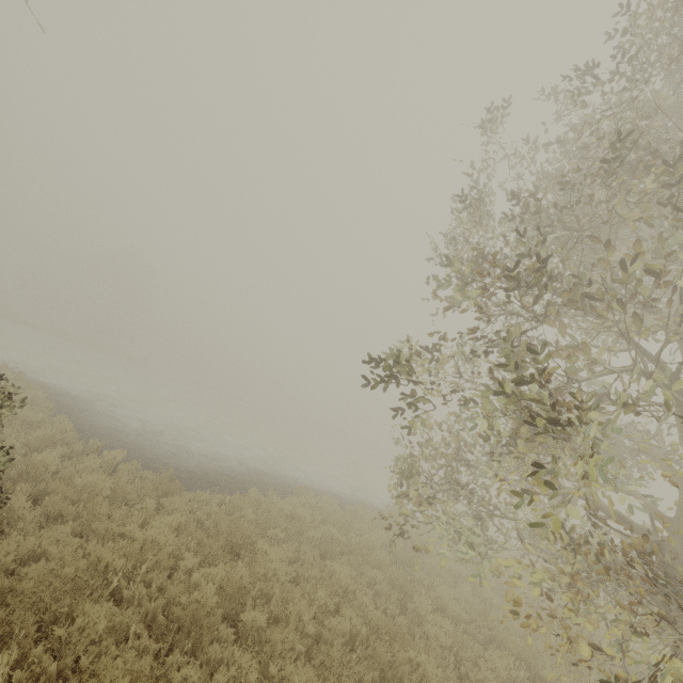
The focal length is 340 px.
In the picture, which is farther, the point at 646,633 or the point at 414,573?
the point at 414,573

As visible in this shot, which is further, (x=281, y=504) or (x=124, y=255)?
(x=124, y=255)

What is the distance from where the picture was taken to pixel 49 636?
381 centimetres

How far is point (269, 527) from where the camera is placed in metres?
8.95

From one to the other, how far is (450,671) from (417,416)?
15.3ft

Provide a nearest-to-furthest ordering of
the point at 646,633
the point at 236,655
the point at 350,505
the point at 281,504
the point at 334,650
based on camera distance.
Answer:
the point at 646,633
the point at 236,655
the point at 334,650
the point at 281,504
the point at 350,505

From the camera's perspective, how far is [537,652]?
7590 mm

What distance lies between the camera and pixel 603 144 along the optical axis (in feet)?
17.5

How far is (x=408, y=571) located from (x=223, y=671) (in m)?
7.25

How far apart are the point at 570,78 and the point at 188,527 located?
11.0 m

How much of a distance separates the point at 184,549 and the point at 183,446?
30.7 ft

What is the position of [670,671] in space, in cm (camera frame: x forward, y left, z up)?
(314, -303, -304)

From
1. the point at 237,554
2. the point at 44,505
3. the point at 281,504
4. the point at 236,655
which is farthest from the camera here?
the point at 281,504

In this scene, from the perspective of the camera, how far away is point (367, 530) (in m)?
11.5

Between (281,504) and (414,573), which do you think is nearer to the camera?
(414,573)

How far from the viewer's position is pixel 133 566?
18.2 ft

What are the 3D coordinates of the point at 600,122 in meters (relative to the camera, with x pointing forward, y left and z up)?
(5.38, -4.08, 3.46)

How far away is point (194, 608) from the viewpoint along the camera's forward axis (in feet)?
15.0

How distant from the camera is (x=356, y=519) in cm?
1181
